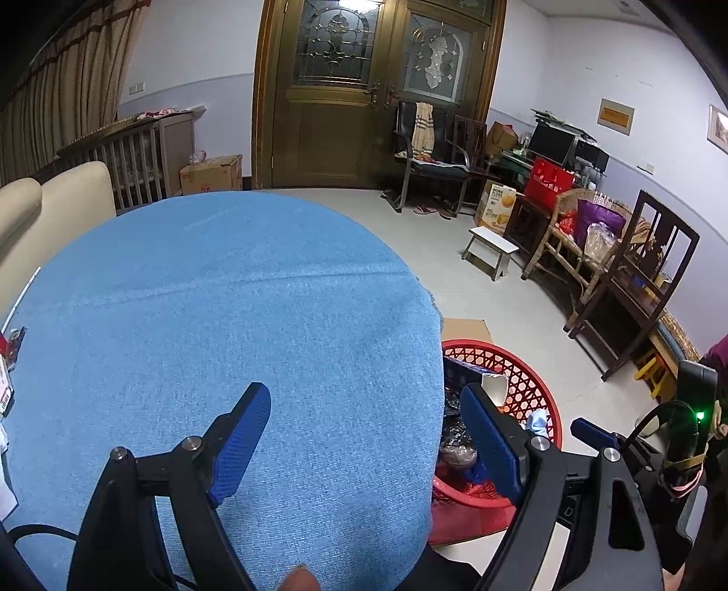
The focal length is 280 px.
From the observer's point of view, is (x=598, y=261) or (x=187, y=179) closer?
(x=598, y=261)

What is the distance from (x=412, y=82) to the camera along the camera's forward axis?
1.900 metres

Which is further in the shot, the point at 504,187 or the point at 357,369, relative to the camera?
the point at 504,187

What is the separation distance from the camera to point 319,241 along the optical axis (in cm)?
43.1

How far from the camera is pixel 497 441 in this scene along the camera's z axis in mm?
73

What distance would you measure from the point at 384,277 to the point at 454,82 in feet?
9.303

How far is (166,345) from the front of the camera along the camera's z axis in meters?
0.246

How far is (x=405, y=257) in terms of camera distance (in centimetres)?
166.4

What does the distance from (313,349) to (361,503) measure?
0.498 ft

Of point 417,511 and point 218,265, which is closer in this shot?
point 417,511

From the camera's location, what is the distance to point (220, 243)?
0.404m

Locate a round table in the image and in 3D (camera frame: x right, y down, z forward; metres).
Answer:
[228,318], at (-0.148, 0.006, 0.286)

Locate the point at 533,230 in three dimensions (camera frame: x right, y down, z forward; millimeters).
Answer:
(1298, -630, 1771)

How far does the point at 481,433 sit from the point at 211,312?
0.301 m

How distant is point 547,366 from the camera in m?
1.127

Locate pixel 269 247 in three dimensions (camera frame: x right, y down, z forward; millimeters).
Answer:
(-141, -100, 404)

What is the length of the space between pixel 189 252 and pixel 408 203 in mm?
2331

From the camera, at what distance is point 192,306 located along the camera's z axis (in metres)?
0.293
